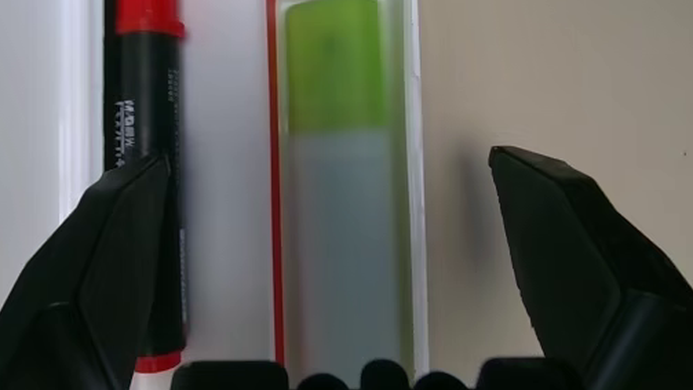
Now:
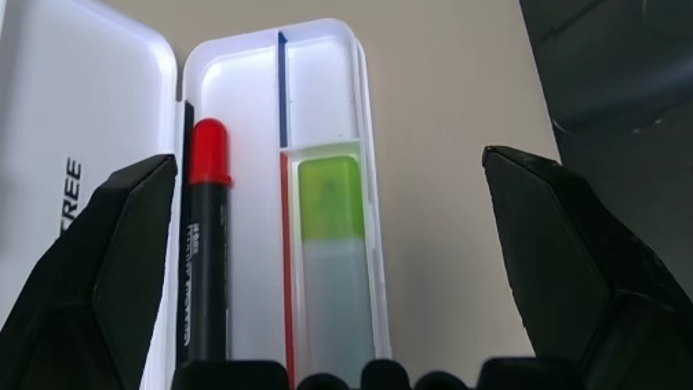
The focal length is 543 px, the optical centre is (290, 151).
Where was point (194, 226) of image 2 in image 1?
[127, 104]
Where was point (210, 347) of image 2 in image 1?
[157, 289]
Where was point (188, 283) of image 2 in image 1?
hidden
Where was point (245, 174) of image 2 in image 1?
[208, 18]
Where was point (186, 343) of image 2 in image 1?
hidden
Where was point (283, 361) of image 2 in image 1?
[266, 306]
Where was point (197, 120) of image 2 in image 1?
out of view
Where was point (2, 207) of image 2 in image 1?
out of view
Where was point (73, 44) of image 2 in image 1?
out of view
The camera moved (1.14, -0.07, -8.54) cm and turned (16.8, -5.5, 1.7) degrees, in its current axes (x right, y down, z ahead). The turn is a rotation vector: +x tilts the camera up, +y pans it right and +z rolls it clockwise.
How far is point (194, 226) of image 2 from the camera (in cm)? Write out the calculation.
Match in image 1: (127, 104)
Lens distortion: small
With the camera's turn undone = (127, 104) rotated by (-16.8, 5.5, -1.7) degrees = (181, 268)
Parallax in y = 268 − 226 = 42 px
Pixels from centre = 268 − 151 = 117 px
Depth = (focal length × move down − pixels from centre × move ahead) ÷ parallax = (543 × (-0.07) − 117 × (-8.54)) ÷ 42 = (-38.01 − (-999.18)) ÷ 42 = 961.17 ÷ 42 = 22.9 cm
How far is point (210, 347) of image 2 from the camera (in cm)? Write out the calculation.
Match in image 1: (157, 289)
Lens distortion: small
With the camera's turn undone = (157, 289) rotated by (-16.8, 5.5, -1.7) degrees = (205, 477)
Parallax in y = 477 − 347 = 130 px
Pixels from centre = 477 − 151 = 326 px
Depth = (focal length × move down − pixels from centre × move ahead) ÷ parallax = (543 × (-0.07) − 326 × (-8.54)) ÷ 130 = (-38.01 − (-2784.04)) ÷ 130 = 2746.03 ÷ 130 = 21.1 cm
